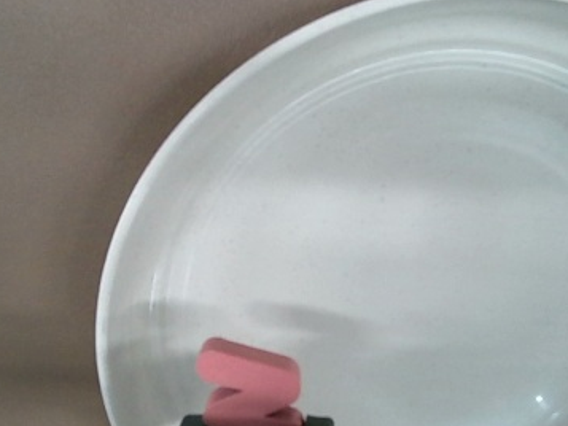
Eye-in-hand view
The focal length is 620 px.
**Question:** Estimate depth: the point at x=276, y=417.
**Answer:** Depth: 154 millimeters.

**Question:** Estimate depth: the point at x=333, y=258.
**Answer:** Depth: 179 millimeters.

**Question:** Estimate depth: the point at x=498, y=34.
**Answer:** Depth: 151 millimeters.

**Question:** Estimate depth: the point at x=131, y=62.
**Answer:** Depth: 165 millimeters.

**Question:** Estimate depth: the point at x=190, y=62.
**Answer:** Depth: 165 millimeters.

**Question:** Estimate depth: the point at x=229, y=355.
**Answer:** Depth: 152 millimeters.

